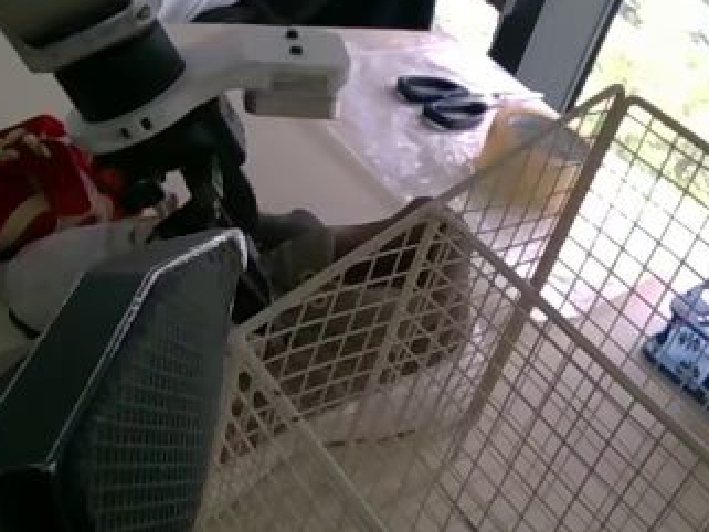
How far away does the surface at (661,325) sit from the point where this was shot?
610 millimetres.
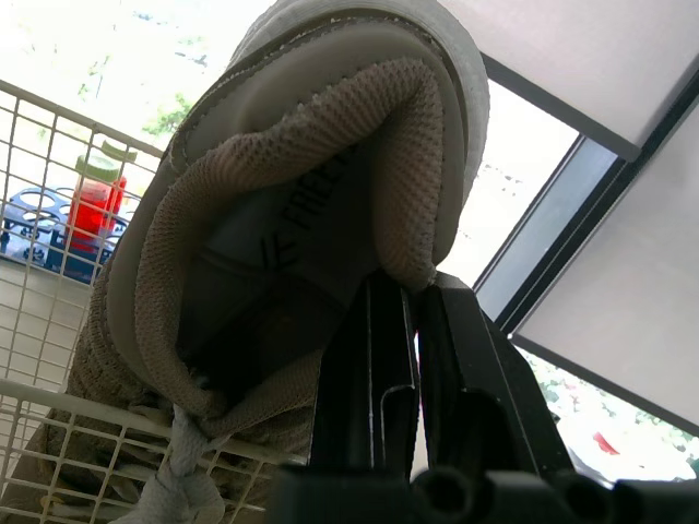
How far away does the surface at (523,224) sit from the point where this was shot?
881 millimetres.
